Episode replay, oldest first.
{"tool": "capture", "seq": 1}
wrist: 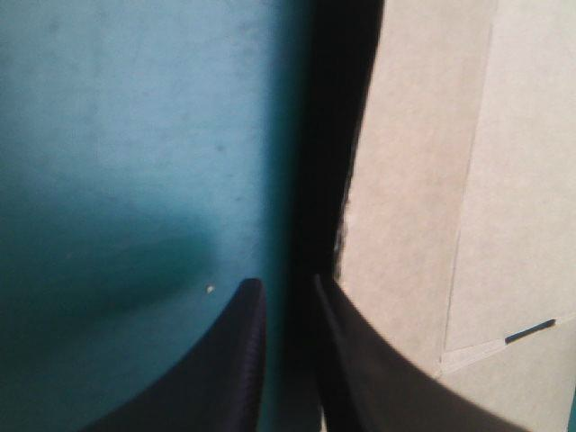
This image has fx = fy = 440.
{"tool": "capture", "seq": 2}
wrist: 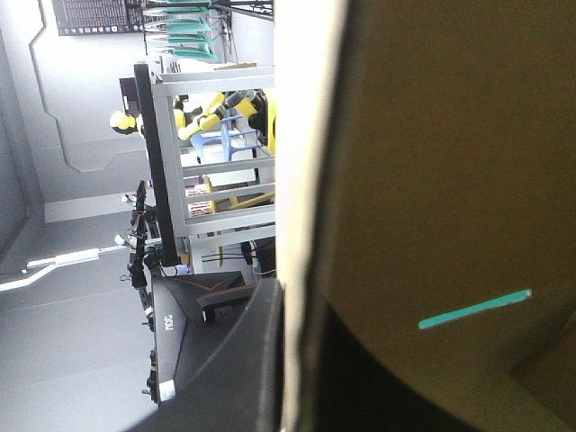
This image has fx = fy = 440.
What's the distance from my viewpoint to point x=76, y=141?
485.8 cm
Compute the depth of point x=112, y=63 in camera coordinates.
476.8 cm
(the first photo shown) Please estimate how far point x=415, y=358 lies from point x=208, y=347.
15.0 cm
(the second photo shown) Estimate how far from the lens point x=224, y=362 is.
7.8 cm
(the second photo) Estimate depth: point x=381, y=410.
6.3 cm
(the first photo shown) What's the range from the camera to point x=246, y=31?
13.9 cm
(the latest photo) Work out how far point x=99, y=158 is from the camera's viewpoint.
497.1 cm
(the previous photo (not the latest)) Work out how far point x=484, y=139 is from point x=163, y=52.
16.0 cm
